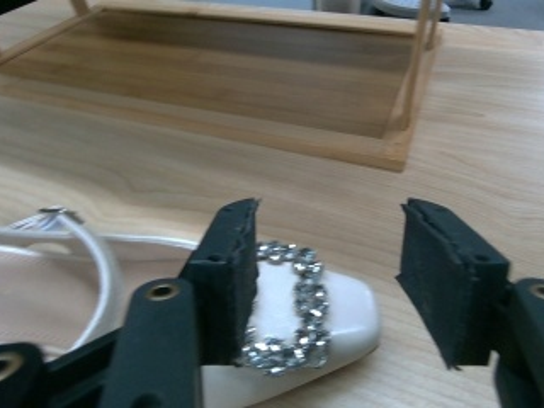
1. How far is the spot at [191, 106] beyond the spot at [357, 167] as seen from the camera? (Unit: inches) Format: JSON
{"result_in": 2.9}
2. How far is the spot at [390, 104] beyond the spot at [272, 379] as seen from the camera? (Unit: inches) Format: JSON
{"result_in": 5.9}
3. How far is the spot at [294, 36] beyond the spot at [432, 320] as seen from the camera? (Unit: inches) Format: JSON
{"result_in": 12.3}
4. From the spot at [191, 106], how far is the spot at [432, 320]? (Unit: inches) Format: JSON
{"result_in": 11.0}
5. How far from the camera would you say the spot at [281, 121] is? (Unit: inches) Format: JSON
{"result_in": 11.3}
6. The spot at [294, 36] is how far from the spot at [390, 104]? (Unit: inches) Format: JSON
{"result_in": 6.5}
